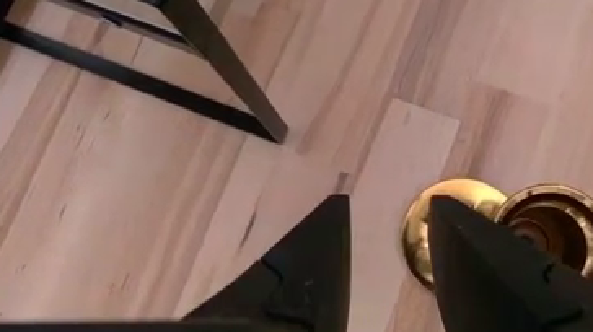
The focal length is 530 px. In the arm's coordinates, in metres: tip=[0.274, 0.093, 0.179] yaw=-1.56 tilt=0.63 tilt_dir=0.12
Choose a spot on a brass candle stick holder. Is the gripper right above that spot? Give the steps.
Brass candle stick holder: pixel (548, 214)
Where the gripper would land: (393, 258)
Offset right in the picture ~ 0.041 m
Offset up in the picture ~ 0.006 m
Picture right, in the arm's axes = (cos(yaw), sin(yaw)) = (cos(-1.56), sin(-1.56)) = (0.011, -1.000)
Picture up, in the arm's axes = (-sin(yaw), cos(yaw)) = (1.000, 0.011)
Move = offset right * picture right + offset up * picture up = 0.041 * (0.011, -1.000) + 0.006 * (1.000, 0.011) = (0.006, -0.041) m
Target = tip + move = (0.274, 0.093) + (0.006, -0.041) = (0.280, 0.052) m
Length of the move = sqrt(0.006**2 + (-0.041)**2) = 0.041 m
Lined up (within 0.02 m)? 0.041 >= 0.02, so no
